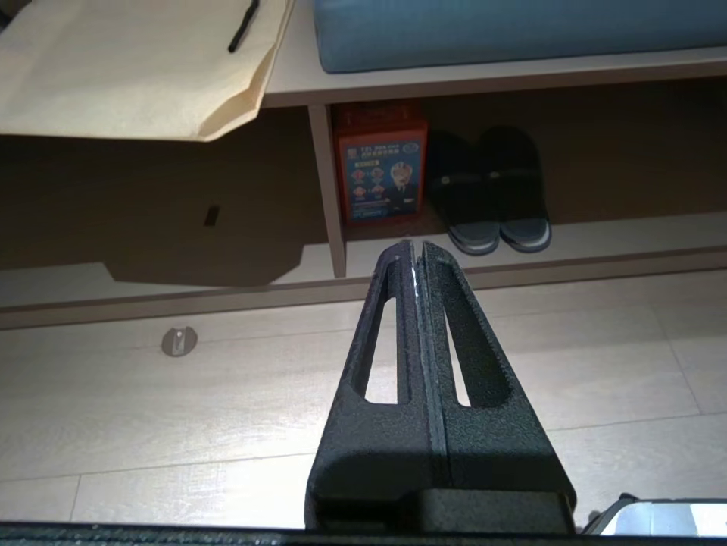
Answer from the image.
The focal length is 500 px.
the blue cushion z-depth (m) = 0.49
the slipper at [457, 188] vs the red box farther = slipper
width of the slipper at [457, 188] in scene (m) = 0.10
